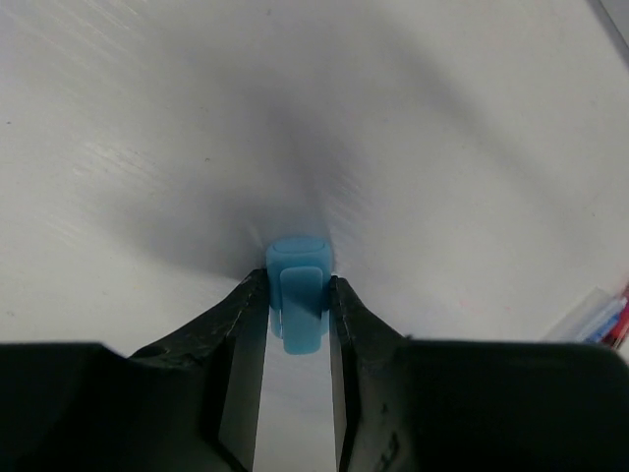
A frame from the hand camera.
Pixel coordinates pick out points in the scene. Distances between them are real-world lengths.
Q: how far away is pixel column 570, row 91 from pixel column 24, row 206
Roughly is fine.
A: 7in
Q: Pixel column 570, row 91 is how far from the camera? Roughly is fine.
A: 5in
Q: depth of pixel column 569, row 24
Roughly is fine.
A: 5in
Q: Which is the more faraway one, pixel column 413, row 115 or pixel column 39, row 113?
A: pixel column 413, row 115
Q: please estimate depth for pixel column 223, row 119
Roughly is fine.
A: 5in
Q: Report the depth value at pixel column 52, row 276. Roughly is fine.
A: 5in
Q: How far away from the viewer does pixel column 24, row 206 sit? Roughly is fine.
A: 5in
